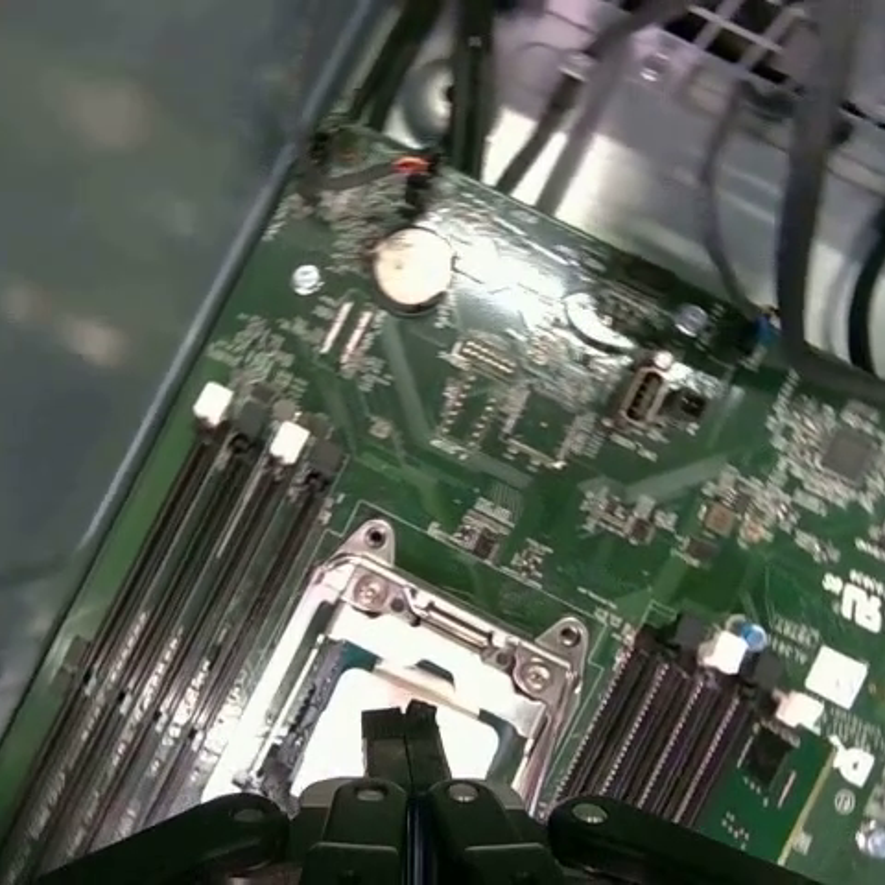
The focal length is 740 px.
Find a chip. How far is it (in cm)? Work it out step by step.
Location: (850, 450)
Edges: (827, 443), (870, 464)
Span in the image = sqrt((870 - 827)^2 + (464 - 443)^2) = 48 px
Physical span: about 1.2 cm
Depth = focal length * physical span / span in the image = 740 * 1.2 / 48 = 18.5 cm
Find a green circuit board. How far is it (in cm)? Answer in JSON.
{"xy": [749, 502], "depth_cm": 18.8}
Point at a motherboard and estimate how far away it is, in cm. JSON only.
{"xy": [478, 469], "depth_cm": 19.0}
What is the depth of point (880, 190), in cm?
20.3
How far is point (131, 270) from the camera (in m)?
0.137
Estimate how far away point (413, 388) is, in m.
0.191
